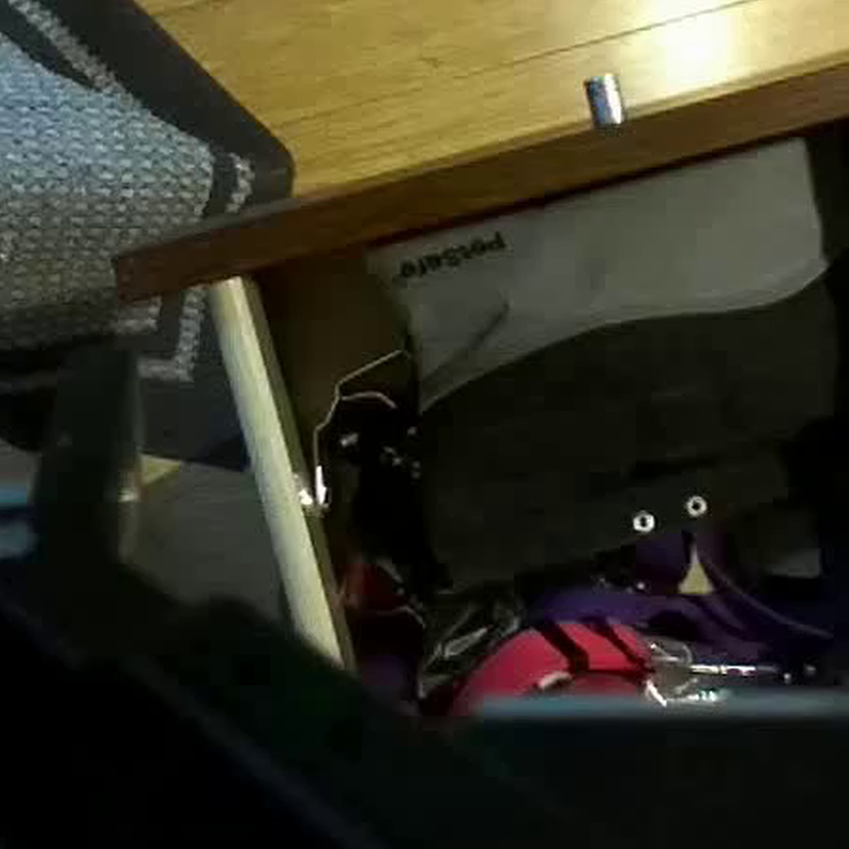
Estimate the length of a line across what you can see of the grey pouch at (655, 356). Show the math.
Real size ≈ 16.6 cm
Edges: (418, 420), (835, 308)
Size in the image = √((835 − 418)² + (420 − 308)²) = 432 px
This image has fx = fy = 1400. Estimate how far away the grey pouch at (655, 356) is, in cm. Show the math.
Distance = focal length × real size / size in the image = 1400 × 16.6 / 432 = 53.8 cm
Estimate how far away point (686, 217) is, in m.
0.533
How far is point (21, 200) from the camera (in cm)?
121.2
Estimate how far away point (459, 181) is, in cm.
44.9
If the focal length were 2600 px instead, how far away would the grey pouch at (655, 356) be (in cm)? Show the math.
Distance = focal length × real size / size in the image = 2600 × 16.6 / 432 = 99.9 cm
